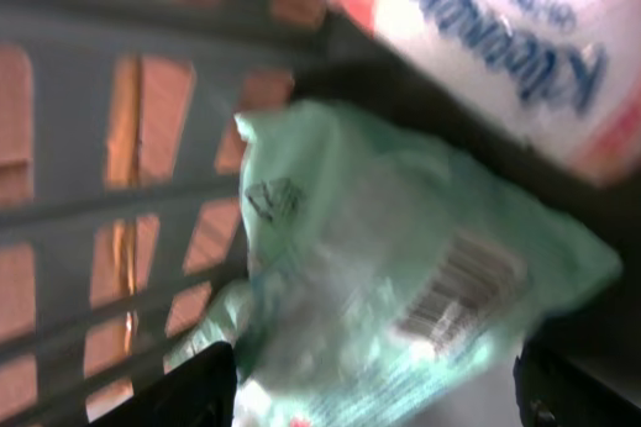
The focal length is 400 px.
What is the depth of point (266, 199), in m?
0.080
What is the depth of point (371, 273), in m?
0.078
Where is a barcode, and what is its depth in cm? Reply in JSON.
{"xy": [469, 290], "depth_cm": 7.6}
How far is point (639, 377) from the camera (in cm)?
8.5
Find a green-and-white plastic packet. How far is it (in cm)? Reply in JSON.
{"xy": [416, 263], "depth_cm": 7.6}
